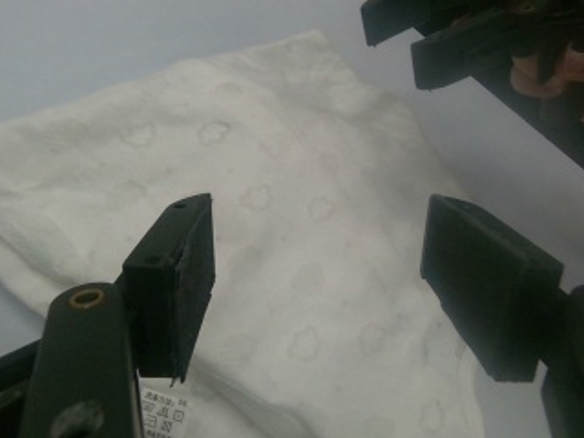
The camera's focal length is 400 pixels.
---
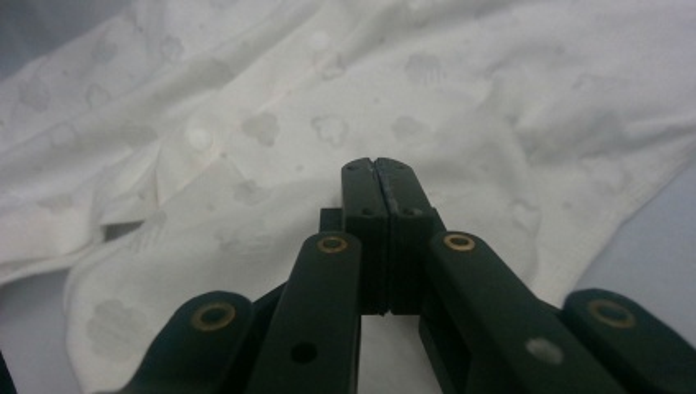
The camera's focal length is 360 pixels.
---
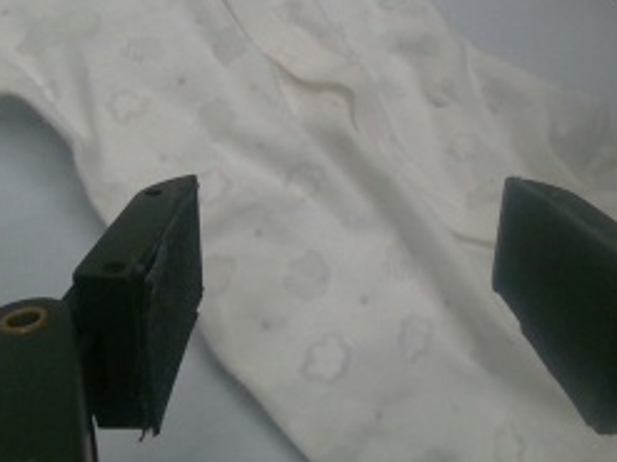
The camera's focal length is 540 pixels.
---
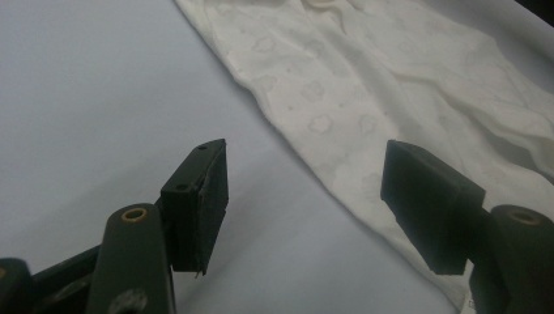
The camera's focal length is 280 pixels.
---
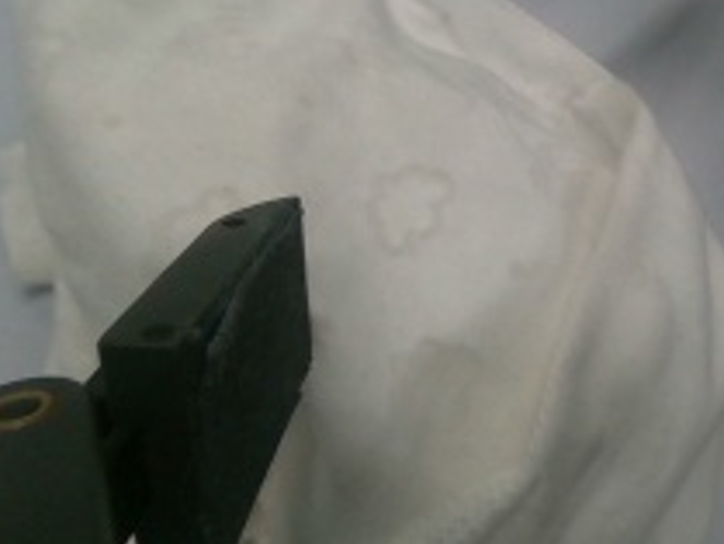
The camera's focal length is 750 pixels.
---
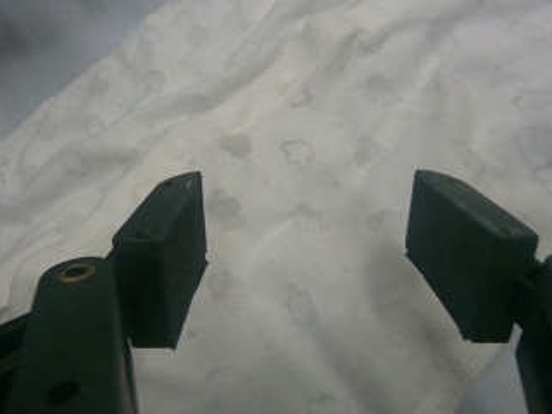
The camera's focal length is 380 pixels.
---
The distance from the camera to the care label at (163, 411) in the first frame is 0.149 m.
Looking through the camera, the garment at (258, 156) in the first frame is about 0.216 m away.
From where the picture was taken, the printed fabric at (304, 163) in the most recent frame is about 0.165 m away.
